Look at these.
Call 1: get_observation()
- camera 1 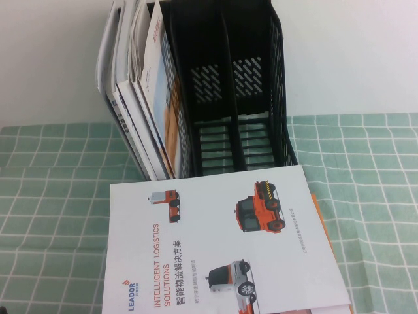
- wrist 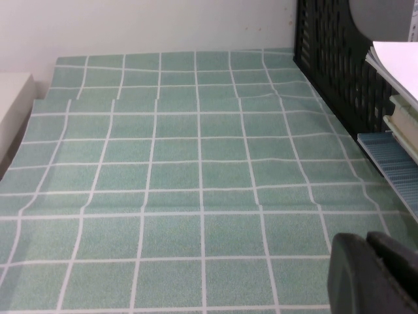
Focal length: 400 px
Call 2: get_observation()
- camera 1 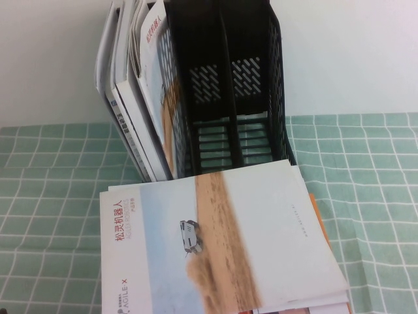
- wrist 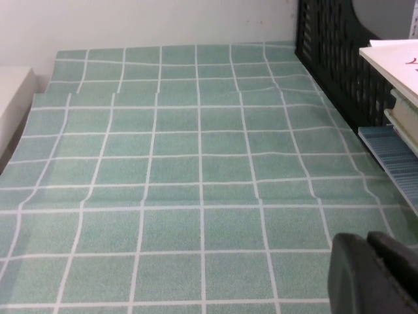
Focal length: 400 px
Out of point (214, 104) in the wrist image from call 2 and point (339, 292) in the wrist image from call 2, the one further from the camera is point (214, 104) in the wrist image from call 2.
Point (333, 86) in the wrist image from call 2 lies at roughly 45 centimeters from the camera.
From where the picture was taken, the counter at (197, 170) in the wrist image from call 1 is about 37 centimeters away.
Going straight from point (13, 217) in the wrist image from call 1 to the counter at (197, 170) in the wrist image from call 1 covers 16 centimeters.
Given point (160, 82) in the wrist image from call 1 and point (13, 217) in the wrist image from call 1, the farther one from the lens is point (160, 82) in the wrist image from call 1.
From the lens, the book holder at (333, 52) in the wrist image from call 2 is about 44 centimeters away.
